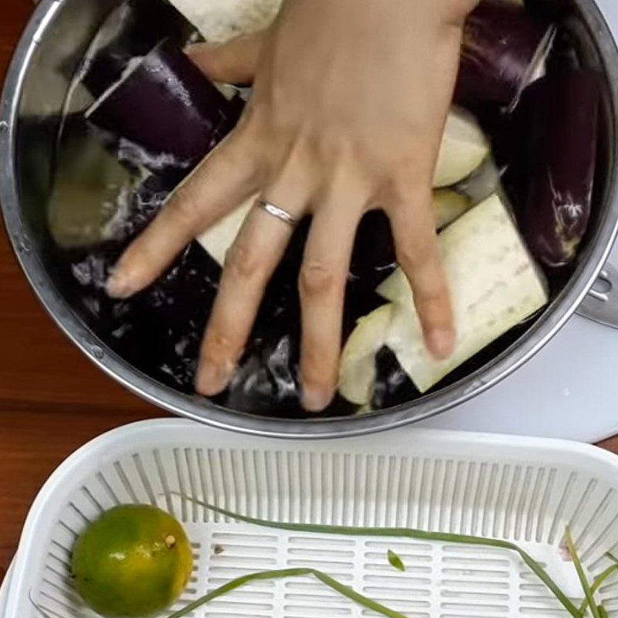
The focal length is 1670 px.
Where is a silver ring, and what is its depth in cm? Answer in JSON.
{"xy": [276, 212], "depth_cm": 63.9}
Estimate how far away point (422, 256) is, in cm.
63.9
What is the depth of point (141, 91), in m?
0.67
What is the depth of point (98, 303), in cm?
67.8
